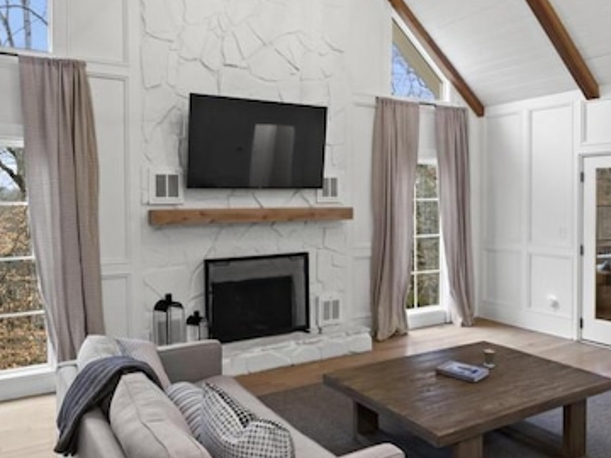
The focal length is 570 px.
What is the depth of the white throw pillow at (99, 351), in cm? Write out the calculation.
Endpoints: (75, 361), (117, 343)
Real size ≈ 21.5 cm
Size in the image = √((117 − 75)² + (361 − 343)²) = 46 px
Distance from the camera = focal length × real size ÷ size in the image = 570 × 21.5 ÷ 46 = 266.4 cm
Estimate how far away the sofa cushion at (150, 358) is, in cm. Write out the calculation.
Endpoints: (115, 338), (170, 384)
Real size ≈ 35.4 cm
Size in the image = √((170 − 115)² + (384 − 338)²) = 72 px
Distance from the camera = focal length × real size ÷ size in the image = 570 × 35.4 ÷ 72 = 280.2 cm
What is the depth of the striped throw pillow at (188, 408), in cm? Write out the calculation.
Endpoints: (167, 388), (198, 437)
Real size ≈ 23.1 cm
Size in the image = √((198 − 167)² + (437 − 388)²) = 58 px
Distance from the camera = focal length × real size ÷ size in the image = 570 × 23.1 ÷ 58 = 227.0 cm
